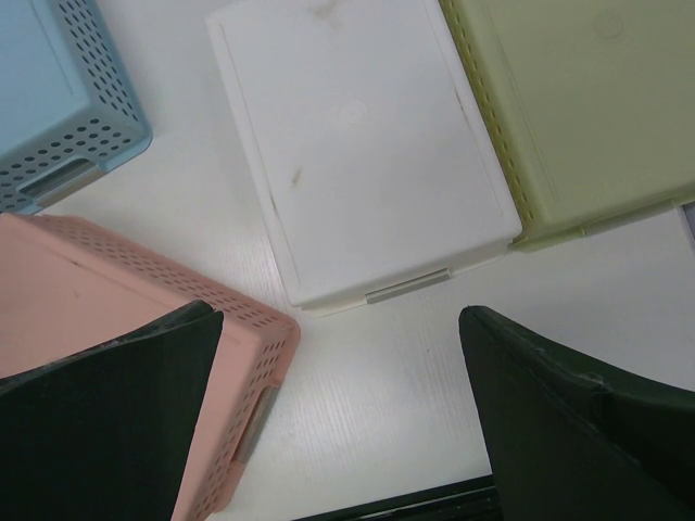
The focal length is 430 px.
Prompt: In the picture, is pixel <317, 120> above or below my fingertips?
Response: above

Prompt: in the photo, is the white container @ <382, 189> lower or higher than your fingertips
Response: higher

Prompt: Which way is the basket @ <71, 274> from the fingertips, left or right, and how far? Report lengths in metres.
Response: left by 0.23 metres

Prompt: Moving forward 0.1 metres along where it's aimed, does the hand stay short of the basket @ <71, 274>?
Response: yes

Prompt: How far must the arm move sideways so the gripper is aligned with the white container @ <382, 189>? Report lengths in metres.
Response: right by 0.03 metres

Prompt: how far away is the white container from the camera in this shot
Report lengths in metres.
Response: about 0.34 metres

